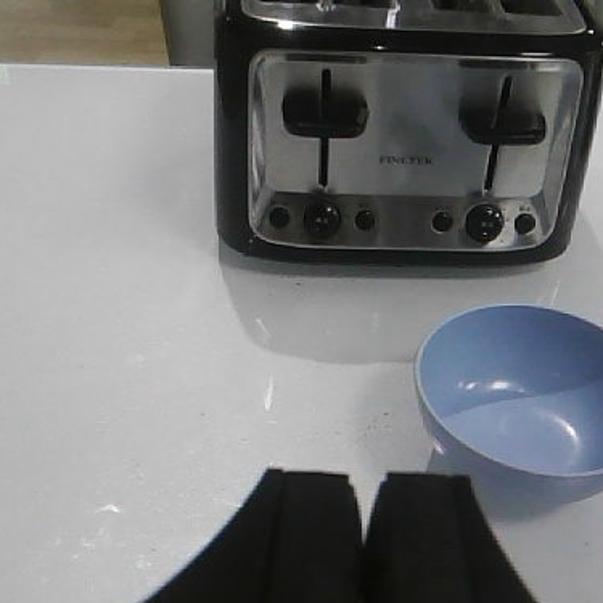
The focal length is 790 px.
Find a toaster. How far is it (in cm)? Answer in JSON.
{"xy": [389, 129], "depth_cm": 52.3}
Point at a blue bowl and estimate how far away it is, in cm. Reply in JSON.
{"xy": [536, 397], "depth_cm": 48.8}
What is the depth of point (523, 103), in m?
0.517
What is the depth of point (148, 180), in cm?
67.5
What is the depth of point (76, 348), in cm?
51.2
